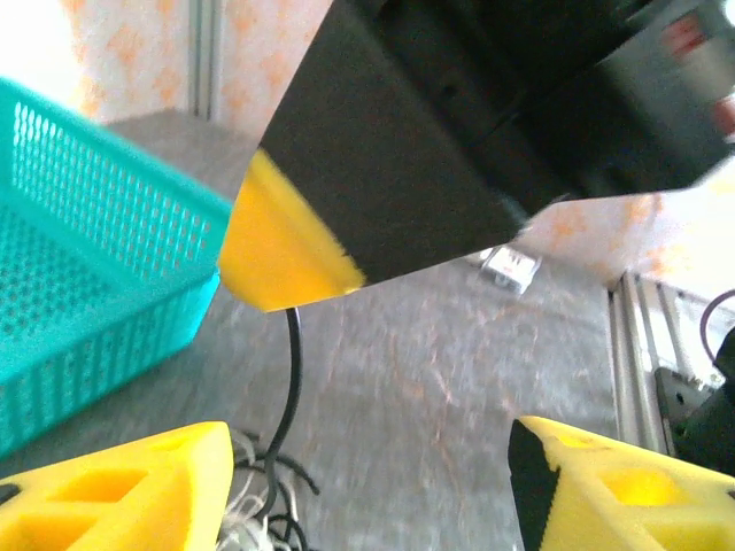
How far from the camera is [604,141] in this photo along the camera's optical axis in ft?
0.25

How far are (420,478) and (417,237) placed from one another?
258 mm

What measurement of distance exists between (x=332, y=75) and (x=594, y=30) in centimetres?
4.4

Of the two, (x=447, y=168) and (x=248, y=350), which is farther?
(x=248, y=350)

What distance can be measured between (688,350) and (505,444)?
31.0cm

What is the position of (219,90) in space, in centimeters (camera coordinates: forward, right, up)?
(76.8, -24.3, 31.9)

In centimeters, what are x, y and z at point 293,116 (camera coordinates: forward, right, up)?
(8.6, -1.3, 3.1)

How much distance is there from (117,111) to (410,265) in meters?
0.71

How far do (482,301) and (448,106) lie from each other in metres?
0.42

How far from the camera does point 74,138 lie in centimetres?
37.4

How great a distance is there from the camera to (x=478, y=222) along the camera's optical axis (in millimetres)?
86

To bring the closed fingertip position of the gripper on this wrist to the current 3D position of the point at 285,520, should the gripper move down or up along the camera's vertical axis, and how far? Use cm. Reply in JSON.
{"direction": "down", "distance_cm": 10.6}

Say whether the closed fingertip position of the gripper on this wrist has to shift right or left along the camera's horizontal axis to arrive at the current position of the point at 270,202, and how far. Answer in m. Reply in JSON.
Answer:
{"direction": "left", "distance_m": 0.020}

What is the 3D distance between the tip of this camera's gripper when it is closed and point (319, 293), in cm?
3.3

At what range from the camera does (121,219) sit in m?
0.37

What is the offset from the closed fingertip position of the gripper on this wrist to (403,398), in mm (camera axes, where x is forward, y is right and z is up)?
(259, 31, -61)

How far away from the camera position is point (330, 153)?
8.7cm

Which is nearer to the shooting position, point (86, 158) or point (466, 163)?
point (466, 163)

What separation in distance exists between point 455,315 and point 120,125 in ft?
1.75

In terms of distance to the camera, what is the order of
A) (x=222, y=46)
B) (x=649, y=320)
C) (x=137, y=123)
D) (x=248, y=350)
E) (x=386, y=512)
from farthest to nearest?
(x=222, y=46) → (x=137, y=123) → (x=649, y=320) → (x=248, y=350) → (x=386, y=512)

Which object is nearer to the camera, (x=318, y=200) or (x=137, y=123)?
(x=318, y=200)

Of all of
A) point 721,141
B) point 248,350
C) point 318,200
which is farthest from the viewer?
point 248,350

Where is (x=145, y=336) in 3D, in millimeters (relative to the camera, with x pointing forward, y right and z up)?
(276, -133, -37)

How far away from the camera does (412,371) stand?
38.0 cm

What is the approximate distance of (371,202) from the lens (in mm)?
88

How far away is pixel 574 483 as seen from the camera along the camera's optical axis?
0.214 feet

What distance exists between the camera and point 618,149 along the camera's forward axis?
0.07 m
